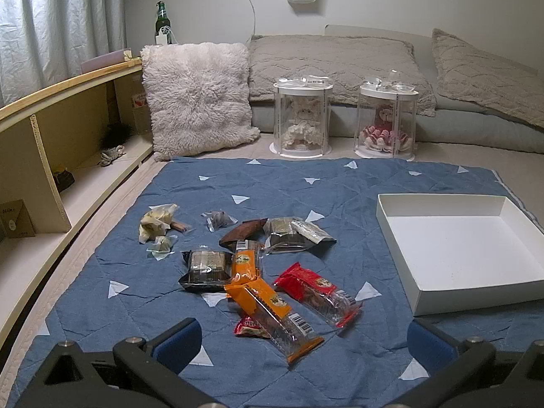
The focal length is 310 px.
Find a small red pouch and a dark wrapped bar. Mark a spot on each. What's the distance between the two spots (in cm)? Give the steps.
Small red pouch: pixel (248, 327), depth ≈ 38.8 cm
Dark wrapped bar: pixel (205, 272), depth ≈ 43.5 cm
Difference across the image ≈ 9.9 cm
Depth difference = 43.5 − 38.8 = 4.7 cm
Total distance = √(difference across the image² + depth difference²) = √(9.9² + 4.7²) = 11.0 cm
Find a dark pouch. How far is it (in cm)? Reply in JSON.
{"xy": [294, 238], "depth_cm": 54.7}
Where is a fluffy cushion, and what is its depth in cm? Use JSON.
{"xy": [196, 97], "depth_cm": 80.6}
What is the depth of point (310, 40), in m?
1.13
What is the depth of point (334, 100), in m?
1.04
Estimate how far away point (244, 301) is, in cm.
39.8
